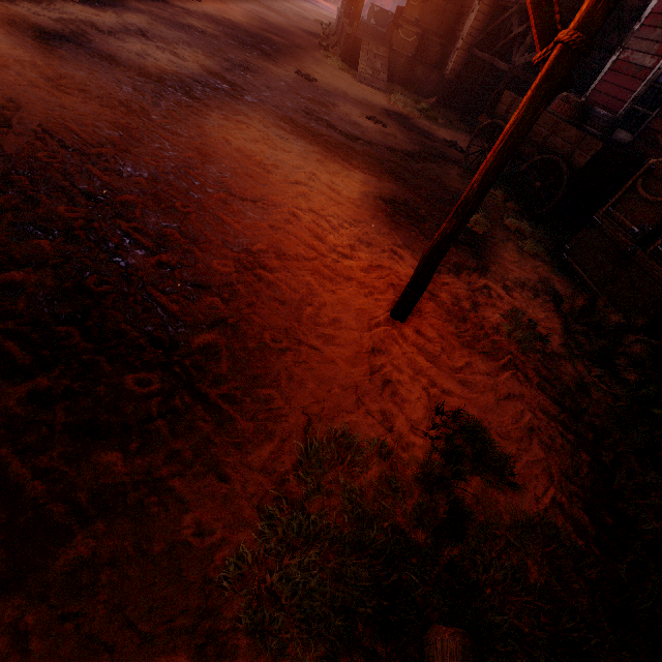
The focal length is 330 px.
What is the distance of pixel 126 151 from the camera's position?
3.95 m

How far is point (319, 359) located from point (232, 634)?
171 cm

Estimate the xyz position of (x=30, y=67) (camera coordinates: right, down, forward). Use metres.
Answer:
(-4.17, -3.65, 4.59)

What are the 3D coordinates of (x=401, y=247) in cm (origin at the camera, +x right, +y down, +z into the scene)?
(96, -113, 448)

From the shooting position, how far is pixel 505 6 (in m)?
11.4

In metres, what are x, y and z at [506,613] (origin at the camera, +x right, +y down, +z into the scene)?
(1.01, 1.63, 1.91)

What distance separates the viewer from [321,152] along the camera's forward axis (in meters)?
5.90

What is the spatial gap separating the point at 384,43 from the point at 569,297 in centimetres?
1473

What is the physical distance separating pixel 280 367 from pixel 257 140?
176 inches

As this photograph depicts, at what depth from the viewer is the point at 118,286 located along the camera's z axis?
2605 millimetres

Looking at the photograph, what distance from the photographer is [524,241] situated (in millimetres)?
5992

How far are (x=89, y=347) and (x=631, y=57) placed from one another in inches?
477

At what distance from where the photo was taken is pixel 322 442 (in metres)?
2.27

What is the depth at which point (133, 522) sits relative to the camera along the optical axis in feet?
5.47

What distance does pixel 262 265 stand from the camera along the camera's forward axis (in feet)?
10.9

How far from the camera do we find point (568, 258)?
5.84 meters

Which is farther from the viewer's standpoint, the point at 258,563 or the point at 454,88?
the point at 454,88

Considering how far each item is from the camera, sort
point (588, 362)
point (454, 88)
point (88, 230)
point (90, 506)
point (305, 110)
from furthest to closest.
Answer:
point (454, 88) > point (305, 110) > point (588, 362) > point (88, 230) > point (90, 506)

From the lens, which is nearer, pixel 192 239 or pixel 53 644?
pixel 53 644

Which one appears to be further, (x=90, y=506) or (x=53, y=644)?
(x=90, y=506)

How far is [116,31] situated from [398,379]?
9.27 meters

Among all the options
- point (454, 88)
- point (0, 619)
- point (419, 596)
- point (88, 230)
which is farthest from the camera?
point (454, 88)

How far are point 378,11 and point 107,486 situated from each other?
2835cm
